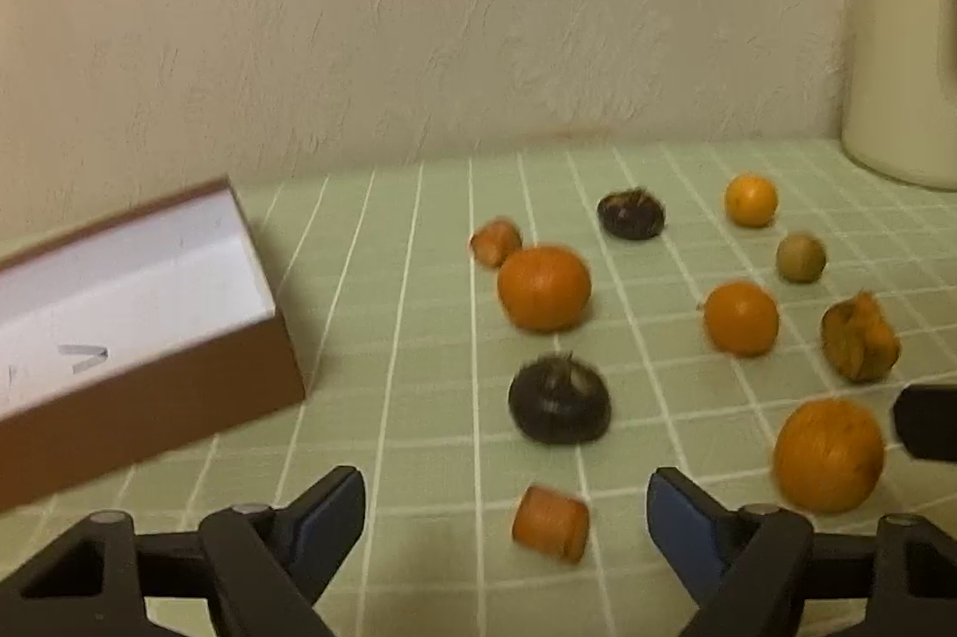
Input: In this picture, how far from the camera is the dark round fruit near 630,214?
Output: It's about 369 millimeters away.
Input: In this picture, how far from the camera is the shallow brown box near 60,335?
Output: It's about 338 millimeters away.
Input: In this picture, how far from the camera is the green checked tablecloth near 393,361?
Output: It's about 299 millimeters away.
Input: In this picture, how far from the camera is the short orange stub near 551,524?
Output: It's about 196 millimeters away.
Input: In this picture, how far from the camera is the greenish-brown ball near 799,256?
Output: It's about 316 millimeters away.
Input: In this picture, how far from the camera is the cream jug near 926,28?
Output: It's about 363 millimeters away.
